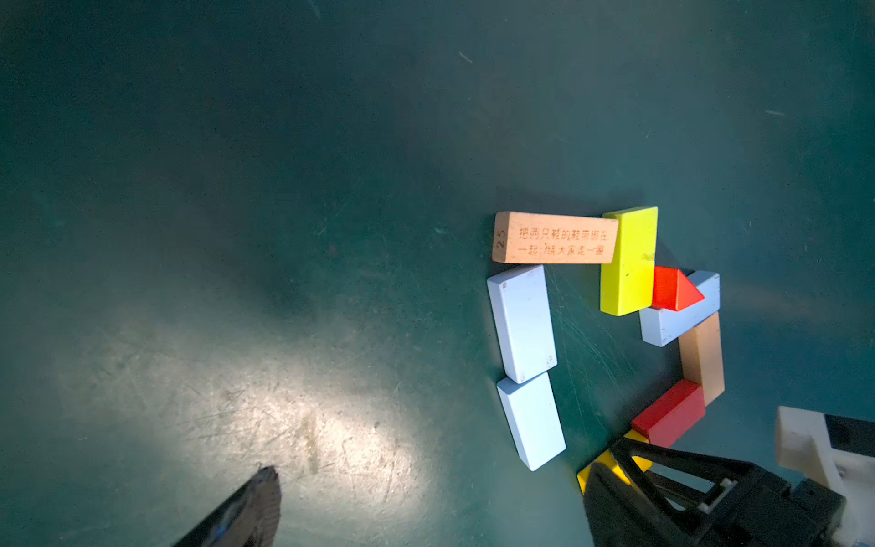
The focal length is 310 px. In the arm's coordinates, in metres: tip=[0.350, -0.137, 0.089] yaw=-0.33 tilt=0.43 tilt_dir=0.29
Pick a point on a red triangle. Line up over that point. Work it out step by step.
Red triangle: at (676, 293)
Going straight down, the gripper lands at: (386, 351)
Error right in the image ≈ 0.172 m
Error up in the image ≈ 0.022 m
Image right, in the arm's axes = (cos(yaw), sin(yaw)) = (cos(-0.33), sin(-0.33)) = (0.946, -0.324)
Image up, in the arm's axes = (-sin(yaw), cos(yaw)) = (0.324, 0.946)
Move = error right · image right + error up · image up = 0.172 · (0.946, -0.324) + 0.022 · (0.324, 0.946) = (0.170, -0.035) m
New position = tip + move = (0.350, -0.137) + (0.170, -0.035) = (0.520, -0.172) m
Length of the move = √(0.170² + (-0.035)²) = 0.174 m
Lined up before the move (within 0.02 m)? 0.174 ≥ 0.02, so no
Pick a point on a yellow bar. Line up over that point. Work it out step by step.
Yellow bar: at (627, 276)
Going straight down, the gripper lands at: (386, 351)
Error right in the image ≈ 0.146 m
Error up in the image ≈ 0.031 m
Image right, in the arm's axes = (cos(yaw), sin(yaw)) = (cos(-0.33), sin(-0.33)) = (0.946, -0.324)
Image up, in the arm's axes = (-sin(yaw), cos(yaw)) = (0.324, 0.946)
Move = error right · image right + error up · image up = 0.146 · (0.946, -0.324) + 0.031 · (0.324, 0.946) = (0.148, -0.018) m
New position = tip + move = (0.350, -0.137) + (0.148, -0.018) = (0.498, -0.155) m
Length of the move = √(0.148² + (-0.018)²) = 0.149 m
Lined up before the move (within 0.02 m)? 0.149 ≥ 0.02, so no
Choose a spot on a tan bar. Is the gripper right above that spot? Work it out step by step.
Tan bar: at (533, 238)
Going straight down, the gripper lands at: (386, 351)
Error right in the image ≈ 0.076 m
Error up in the image ≈ 0.055 m
Image right, in the arm's axes = (cos(yaw), sin(yaw)) = (cos(-0.33), sin(-0.33)) = (0.946, -0.324)
Image up, in the arm's axes = (-sin(yaw), cos(yaw)) = (0.324, 0.946)
Move = error right · image right + error up · image up = 0.076 · (0.946, -0.324) + 0.055 · (0.324, 0.946) = (0.090, 0.027) m
New position = tip + move = (0.350, -0.137) + (0.090, 0.027) = (0.440, -0.110) m
Length of the move = √(0.090² + 0.027²) = 0.094 m
Lined up (within 0.02 m)? 0.094 ≥ 0.02, so no
